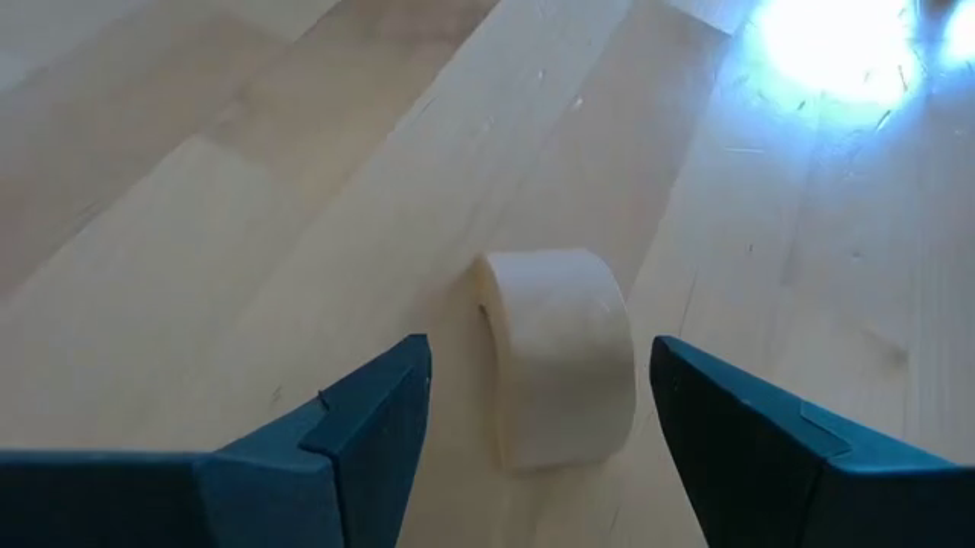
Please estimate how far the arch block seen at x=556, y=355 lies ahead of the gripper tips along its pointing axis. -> Close to 12mm.
